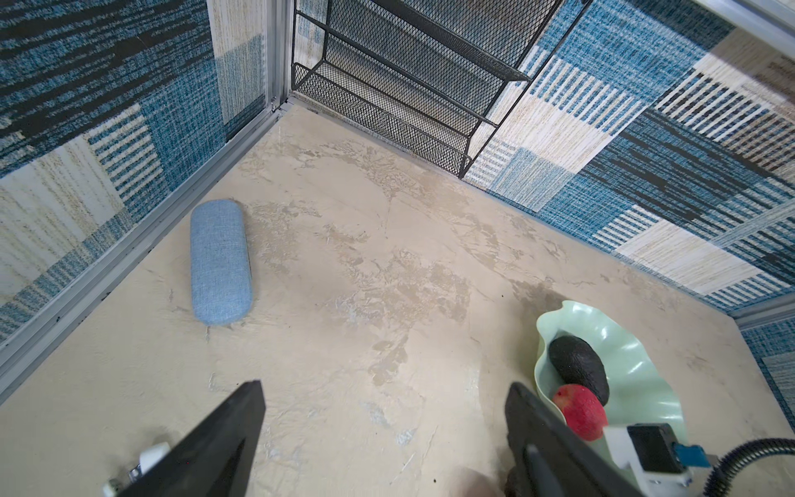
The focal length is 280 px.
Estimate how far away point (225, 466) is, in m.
0.076
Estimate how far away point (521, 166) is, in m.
0.592
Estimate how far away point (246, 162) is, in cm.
45.9
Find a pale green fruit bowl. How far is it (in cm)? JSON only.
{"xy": [644, 401], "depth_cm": 40.0}
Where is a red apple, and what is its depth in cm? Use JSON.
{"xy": [581, 408], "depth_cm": 34.4}
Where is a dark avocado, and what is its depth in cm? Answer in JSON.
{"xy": [575, 361], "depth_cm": 38.7}
